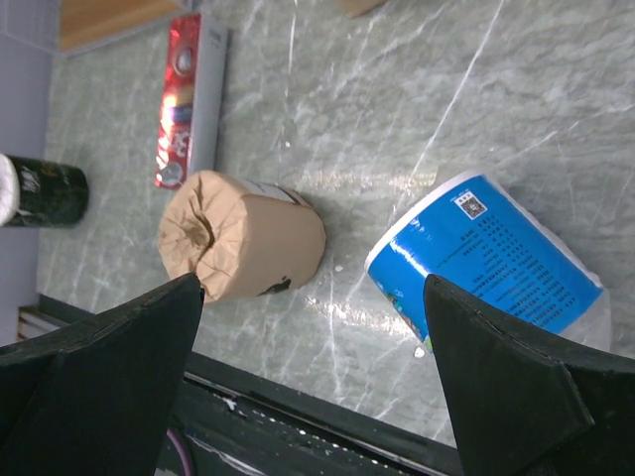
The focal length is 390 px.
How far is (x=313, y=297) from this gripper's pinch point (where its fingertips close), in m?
0.250

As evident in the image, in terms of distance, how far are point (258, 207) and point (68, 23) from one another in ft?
1.834

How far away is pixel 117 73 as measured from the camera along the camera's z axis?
1.854ft

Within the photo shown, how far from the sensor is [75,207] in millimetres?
581

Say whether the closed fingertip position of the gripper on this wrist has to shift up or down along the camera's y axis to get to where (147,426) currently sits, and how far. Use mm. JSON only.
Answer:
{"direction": "down", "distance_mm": 34}

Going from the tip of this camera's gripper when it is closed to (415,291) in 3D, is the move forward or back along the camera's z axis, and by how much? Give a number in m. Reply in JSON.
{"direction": "forward", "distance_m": 0.091}

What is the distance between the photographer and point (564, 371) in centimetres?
6.2

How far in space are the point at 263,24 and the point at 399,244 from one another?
328mm

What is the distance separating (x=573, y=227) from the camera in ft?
0.936

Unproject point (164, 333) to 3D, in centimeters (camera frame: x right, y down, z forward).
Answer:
(-4.8, 2.9, 11.6)

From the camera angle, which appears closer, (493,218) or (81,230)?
(493,218)

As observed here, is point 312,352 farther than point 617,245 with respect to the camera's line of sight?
Yes

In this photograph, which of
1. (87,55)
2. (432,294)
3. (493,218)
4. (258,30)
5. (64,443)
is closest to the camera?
(64,443)

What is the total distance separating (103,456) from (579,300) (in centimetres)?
22.1

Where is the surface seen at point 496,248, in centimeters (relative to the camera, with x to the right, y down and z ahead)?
(9.7, 0.7, 21.9)

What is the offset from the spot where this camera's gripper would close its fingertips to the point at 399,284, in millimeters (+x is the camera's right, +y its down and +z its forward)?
(53, 12, 98)

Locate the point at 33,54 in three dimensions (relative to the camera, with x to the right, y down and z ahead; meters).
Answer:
(-0.500, -0.312, 0.661)

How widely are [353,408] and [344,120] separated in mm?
278

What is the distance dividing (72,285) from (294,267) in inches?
18.16

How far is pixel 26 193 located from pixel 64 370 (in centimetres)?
57.4

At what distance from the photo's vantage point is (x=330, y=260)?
385mm

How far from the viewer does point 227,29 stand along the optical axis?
0.458 metres

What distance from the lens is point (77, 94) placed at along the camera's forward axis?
0.616 m

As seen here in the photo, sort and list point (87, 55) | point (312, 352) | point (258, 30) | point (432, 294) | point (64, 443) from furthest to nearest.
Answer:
point (87, 55) → point (258, 30) → point (312, 352) → point (432, 294) → point (64, 443)

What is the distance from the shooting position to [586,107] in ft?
0.927

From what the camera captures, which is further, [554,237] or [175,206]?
[175,206]

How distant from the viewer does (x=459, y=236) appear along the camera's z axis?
0.738 ft
